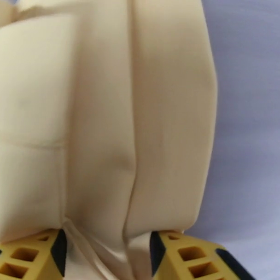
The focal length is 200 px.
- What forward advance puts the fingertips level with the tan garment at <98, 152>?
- about 1.4 cm
